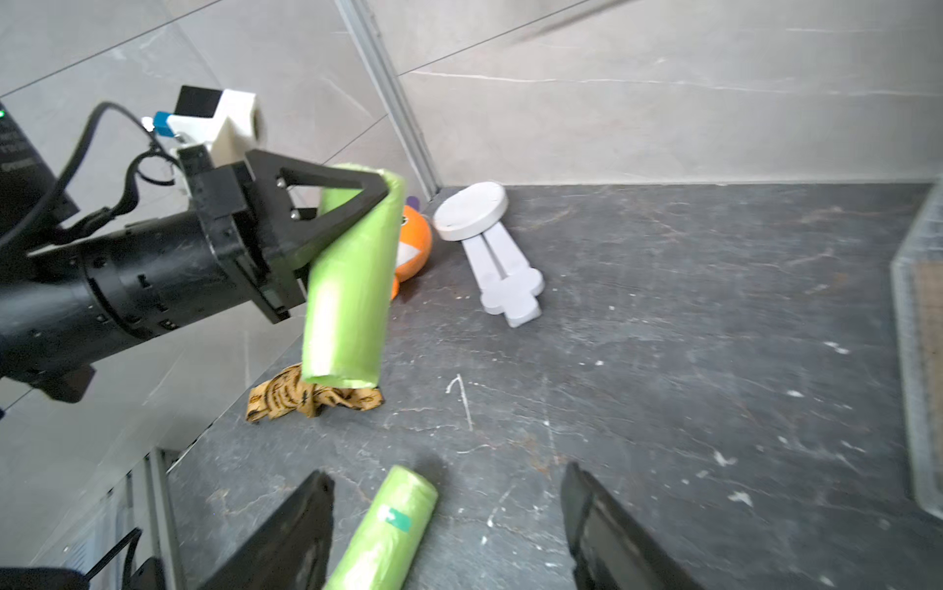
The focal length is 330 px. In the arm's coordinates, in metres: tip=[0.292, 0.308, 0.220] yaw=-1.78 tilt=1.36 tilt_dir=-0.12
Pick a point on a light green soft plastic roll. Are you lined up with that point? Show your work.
Light green soft plastic roll: at (347, 306)
Going straight down, the gripper lands: below the image
Offset right in the image ≈ -0.063 m
Offset up in the image ≈ 0.096 m
Image right, in the arm's axes = (cos(yaw), sin(yaw)) = (cos(-1.78), sin(-1.78)) = (-0.208, -0.978)
Image up, in the arm's axes = (-sin(yaw), cos(yaw)) = (0.978, -0.208)
Move = offset right × image right + offset up × image up = -0.063 × (-0.208, -0.978) + 0.096 × (0.978, -0.208) = (0.107, 0.042) m
Goal = tip + move = (0.292, 0.308) + (0.107, 0.042) = (0.399, 0.350) m
Distance to move = √(0.107² + 0.042²) = 0.115 m
Lined up (within 0.02 m)? 0.115 ≥ 0.02, so no
